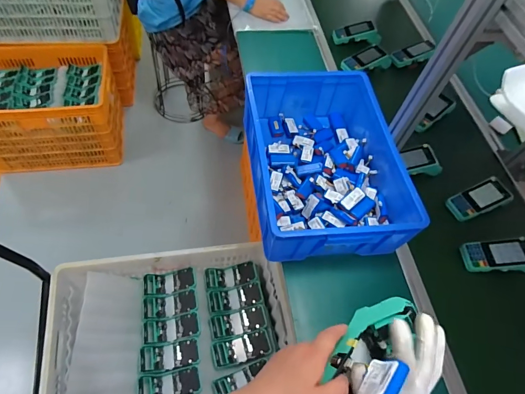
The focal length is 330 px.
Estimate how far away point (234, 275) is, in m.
1.065
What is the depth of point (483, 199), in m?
0.881
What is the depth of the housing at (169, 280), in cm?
106.5
